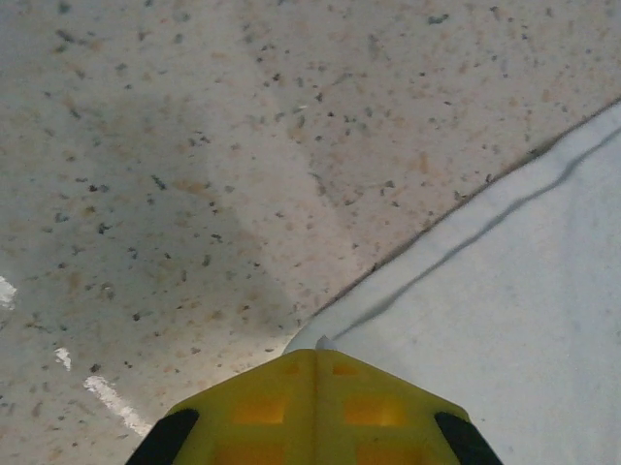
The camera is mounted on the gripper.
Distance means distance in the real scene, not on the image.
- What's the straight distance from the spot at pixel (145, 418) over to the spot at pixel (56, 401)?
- about 0.9 inches
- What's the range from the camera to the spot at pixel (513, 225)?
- about 5.9 inches
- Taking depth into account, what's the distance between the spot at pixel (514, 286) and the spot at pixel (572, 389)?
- about 3.3 inches
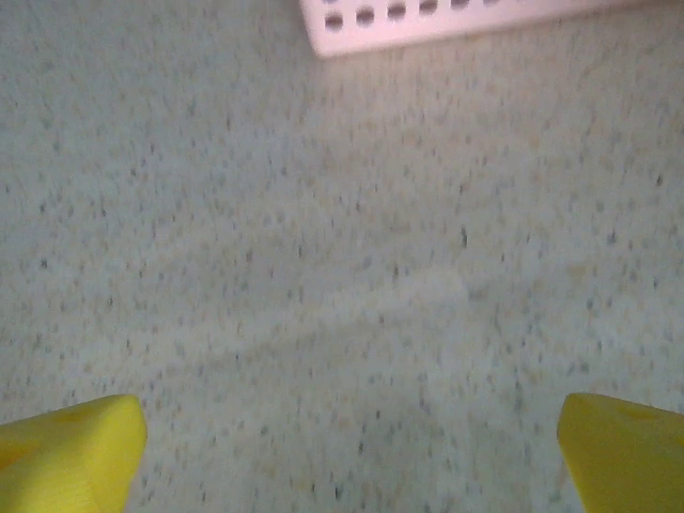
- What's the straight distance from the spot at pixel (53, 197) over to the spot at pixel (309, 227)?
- about 5.2 inches
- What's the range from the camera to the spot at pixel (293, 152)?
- about 7.8 inches
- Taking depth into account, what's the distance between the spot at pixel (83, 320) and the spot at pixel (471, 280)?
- about 6.5 inches
